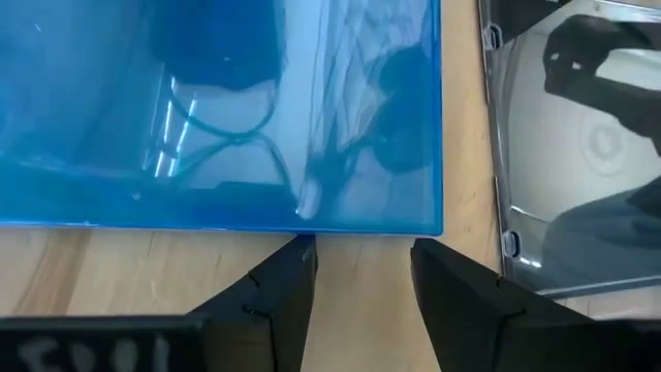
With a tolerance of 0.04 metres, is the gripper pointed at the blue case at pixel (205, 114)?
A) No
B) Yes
A
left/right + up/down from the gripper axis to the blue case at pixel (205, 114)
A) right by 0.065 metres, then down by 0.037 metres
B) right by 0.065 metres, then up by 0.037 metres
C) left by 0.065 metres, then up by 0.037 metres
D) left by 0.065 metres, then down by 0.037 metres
C
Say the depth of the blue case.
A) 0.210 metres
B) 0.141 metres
B
